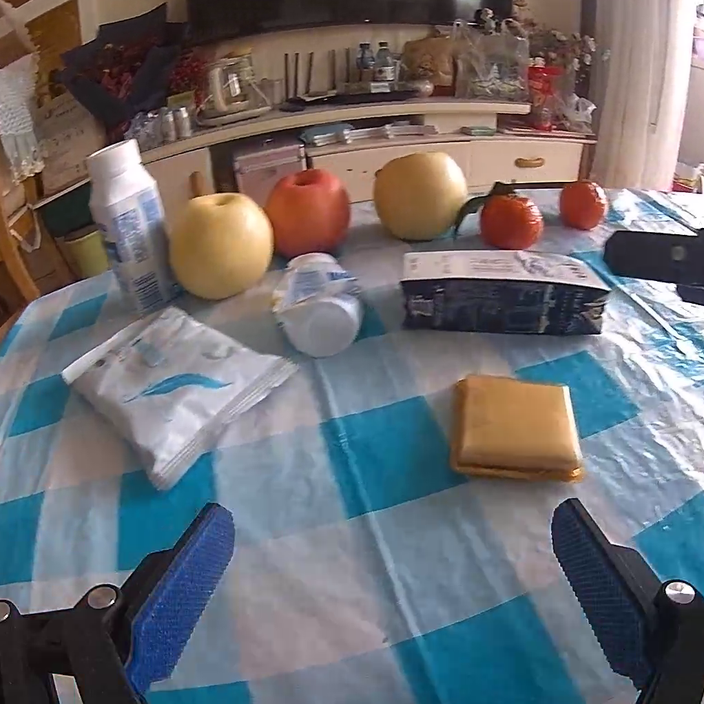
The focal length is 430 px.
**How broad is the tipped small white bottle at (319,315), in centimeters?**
approx. 5.1 cm

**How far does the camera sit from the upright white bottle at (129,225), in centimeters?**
approx. 24.1 cm

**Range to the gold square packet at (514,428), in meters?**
approx. 0.189 m

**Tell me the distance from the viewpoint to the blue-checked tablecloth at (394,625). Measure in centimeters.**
approx. 13.9 cm

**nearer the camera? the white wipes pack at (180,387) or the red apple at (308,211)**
the white wipes pack

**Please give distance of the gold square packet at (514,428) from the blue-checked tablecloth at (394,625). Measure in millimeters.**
approx. 101 mm

